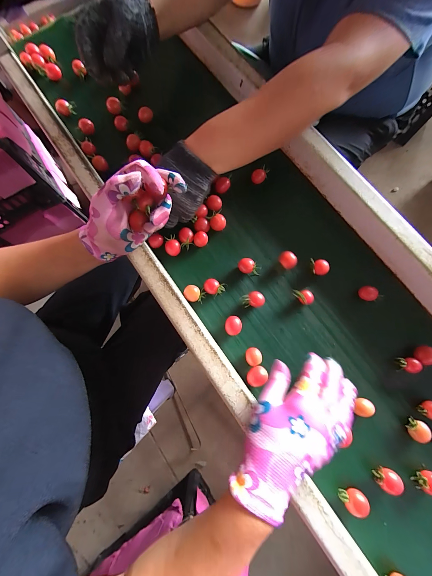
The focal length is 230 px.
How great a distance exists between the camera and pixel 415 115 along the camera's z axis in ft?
3.156

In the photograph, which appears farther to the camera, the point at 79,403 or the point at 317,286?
the point at 317,286

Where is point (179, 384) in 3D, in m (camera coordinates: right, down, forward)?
(-0.134, 0.354, 0.826)

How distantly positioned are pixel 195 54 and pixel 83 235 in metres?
0.478

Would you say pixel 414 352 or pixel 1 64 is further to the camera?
pixel 1 64

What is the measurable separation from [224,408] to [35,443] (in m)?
0.714

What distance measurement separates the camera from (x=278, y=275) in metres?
0.378

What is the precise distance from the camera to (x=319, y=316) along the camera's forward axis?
36.1 centimetres

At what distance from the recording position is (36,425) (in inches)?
7.62

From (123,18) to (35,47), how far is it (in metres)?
0.293

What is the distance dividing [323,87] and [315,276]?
0.245 metres

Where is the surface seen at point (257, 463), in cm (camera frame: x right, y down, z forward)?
(4.2, 17.6, 22.6)

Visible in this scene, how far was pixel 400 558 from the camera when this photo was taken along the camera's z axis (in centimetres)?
29.9

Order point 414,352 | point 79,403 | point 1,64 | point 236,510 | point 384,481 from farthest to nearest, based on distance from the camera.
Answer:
point 1,64, point 414,352, point 384,481, point 79,403, point 236,510

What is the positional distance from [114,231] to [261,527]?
0.343 m

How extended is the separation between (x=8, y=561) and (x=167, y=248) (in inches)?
13.20

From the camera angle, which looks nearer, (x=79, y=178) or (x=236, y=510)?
(x=236, y=510)

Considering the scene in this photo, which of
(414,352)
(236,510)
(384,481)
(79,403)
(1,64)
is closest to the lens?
(236,510)

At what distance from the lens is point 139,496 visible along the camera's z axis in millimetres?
762

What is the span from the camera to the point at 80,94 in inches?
18.09

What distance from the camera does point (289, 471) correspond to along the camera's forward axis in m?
0.224

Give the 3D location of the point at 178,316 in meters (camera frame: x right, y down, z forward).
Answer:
(-0.051, 0.039, 0.313)

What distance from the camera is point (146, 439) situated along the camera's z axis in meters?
0.789
